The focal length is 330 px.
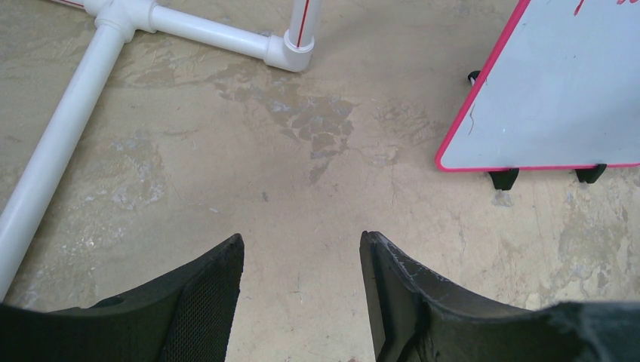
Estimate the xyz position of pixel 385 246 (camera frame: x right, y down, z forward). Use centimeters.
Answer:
(2.3, 2.4, 12.4)

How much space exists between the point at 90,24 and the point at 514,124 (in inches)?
18.53

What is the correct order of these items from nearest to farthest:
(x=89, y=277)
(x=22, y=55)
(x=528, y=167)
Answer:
(x=89, y=277), (x=22, y=55), (x=528, y=167)

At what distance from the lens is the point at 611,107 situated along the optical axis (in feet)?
1.154

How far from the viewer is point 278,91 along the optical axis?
382 millimetres

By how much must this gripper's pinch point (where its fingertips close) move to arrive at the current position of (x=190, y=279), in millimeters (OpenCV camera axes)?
(-30, 3, -58)

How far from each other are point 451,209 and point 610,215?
0.839ft

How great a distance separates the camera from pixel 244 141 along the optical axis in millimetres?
356

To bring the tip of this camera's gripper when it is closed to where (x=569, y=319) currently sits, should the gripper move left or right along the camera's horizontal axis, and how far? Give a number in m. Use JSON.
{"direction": "right", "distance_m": 0.036}

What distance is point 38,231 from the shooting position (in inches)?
11.28

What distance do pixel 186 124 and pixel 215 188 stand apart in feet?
0.254

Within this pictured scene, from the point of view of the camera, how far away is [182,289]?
8.4 centimetres

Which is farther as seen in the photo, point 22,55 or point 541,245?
point 541,245

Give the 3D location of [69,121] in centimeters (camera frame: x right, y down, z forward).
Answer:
(-23.5, -5.8, 29.4)

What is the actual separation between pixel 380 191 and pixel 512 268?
0.189m

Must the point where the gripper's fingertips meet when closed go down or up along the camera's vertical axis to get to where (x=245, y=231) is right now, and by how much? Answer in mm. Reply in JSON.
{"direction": "down", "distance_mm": 24}

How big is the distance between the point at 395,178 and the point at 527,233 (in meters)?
0.191

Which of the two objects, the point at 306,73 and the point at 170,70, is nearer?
the point at 170,70

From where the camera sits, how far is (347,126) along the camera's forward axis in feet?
1.284

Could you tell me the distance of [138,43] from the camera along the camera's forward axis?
0.357m

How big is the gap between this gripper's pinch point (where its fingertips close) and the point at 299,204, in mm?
203

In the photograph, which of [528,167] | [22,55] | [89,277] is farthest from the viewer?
[528,167]

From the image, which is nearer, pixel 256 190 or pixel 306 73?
pixel 256 190

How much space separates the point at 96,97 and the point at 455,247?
41.7 centimetres

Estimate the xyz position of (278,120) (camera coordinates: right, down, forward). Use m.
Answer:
(-0.054, -0.073, 0.372)

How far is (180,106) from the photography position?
1.145ft

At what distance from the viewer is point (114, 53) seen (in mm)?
329
